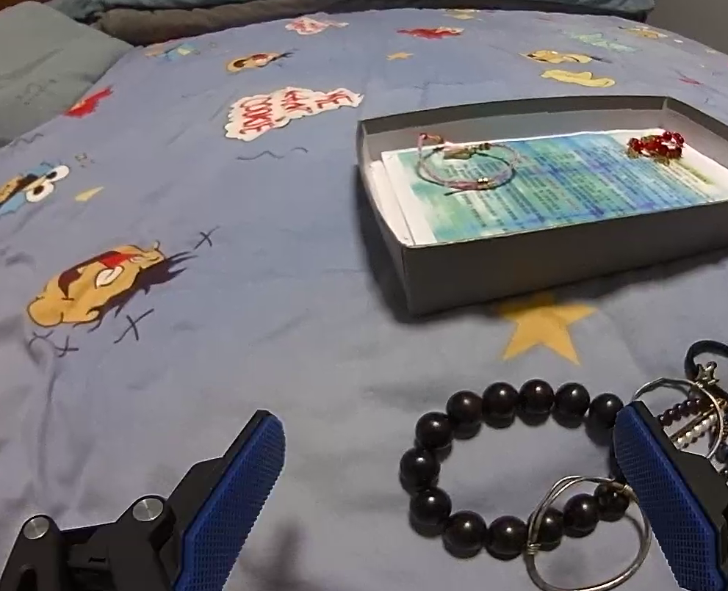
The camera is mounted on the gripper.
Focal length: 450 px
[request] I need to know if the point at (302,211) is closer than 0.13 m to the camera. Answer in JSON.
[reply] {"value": false}
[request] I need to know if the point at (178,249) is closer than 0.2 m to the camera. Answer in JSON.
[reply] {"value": false}
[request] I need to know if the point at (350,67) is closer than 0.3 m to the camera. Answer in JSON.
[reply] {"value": false}
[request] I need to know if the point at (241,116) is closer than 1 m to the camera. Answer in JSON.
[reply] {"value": true}
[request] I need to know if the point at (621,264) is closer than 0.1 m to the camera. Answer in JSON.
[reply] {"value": false}
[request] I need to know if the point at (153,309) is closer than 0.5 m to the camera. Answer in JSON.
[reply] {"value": true}
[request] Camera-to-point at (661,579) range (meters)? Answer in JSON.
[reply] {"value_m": 0.11}
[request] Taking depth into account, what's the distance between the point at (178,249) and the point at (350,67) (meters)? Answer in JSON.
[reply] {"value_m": 0.42}
